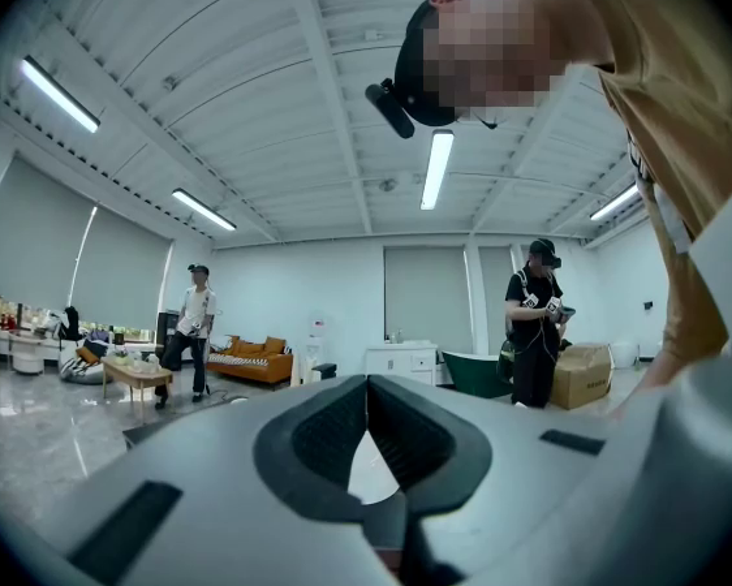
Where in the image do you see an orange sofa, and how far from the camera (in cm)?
(252, 360), 278.5 cm

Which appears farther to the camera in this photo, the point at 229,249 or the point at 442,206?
the point at 229,249

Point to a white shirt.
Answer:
[193,320]

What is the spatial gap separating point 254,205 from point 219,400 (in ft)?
9.210

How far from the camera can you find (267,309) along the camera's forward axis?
3.395m

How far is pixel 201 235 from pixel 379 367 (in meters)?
4.432

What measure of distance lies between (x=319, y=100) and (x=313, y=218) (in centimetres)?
200.6

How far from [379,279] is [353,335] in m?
1.037

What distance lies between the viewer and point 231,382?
2.575 m

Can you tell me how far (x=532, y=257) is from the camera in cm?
121.3

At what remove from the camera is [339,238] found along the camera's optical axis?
3495 millimetres

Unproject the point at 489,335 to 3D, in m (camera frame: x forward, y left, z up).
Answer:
(2.972, -2.068, -0.735)

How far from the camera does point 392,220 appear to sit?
10.502ft

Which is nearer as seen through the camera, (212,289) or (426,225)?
(426,225)

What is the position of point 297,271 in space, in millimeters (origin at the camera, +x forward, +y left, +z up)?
(3458, 1258, 389)

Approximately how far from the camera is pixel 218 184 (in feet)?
6.422

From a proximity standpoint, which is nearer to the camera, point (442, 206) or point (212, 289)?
point (442, 206)

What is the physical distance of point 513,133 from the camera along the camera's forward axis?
1.303 m

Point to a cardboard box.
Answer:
(580,375)

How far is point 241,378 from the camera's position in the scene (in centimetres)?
282.6
